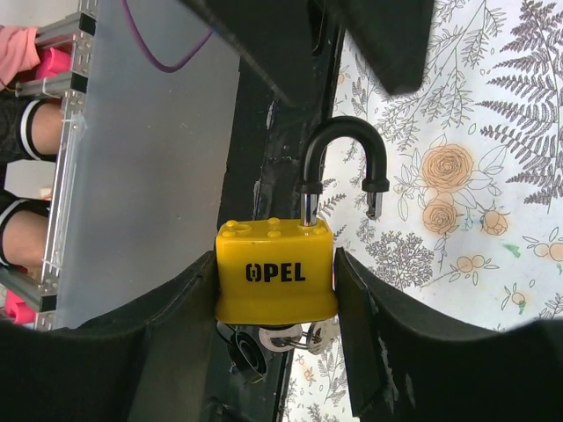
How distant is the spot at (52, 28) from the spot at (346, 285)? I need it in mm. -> 842
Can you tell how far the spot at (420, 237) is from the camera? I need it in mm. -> 293
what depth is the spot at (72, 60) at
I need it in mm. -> 648
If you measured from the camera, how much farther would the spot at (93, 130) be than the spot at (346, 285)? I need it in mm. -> 487
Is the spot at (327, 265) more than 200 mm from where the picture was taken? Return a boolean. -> False
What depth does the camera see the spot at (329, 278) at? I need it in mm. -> 130
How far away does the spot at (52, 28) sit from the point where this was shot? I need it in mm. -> 686
